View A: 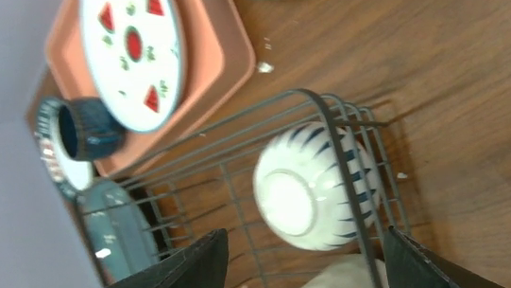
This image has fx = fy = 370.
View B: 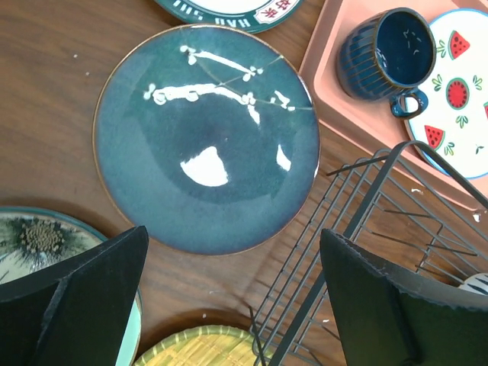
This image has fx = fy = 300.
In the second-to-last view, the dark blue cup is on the left.
